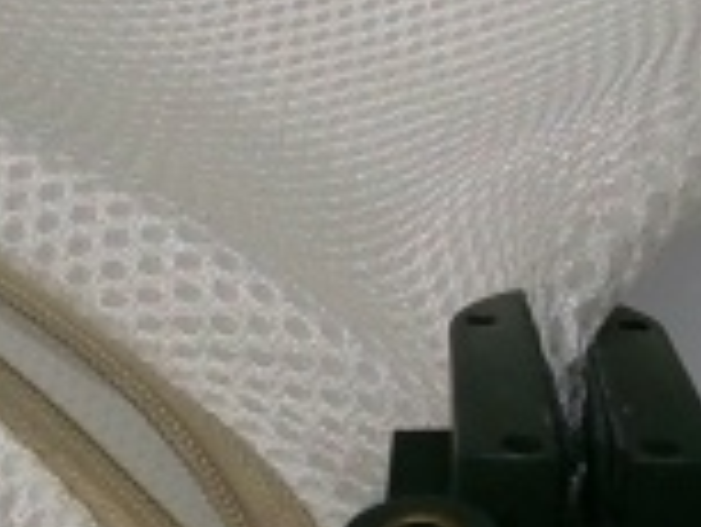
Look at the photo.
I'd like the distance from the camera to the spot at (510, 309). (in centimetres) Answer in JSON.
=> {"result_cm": 10.9}
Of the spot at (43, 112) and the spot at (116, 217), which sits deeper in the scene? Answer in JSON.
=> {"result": "spot at (43, 112)"}
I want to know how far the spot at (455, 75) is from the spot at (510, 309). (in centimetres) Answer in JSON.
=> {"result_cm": 9.5}
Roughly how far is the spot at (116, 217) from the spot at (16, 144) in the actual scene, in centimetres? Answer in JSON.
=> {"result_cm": 2.4}
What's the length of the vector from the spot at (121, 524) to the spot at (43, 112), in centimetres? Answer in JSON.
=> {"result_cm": 8.9}
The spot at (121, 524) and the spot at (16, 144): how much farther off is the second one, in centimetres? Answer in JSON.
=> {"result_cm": 3.2}
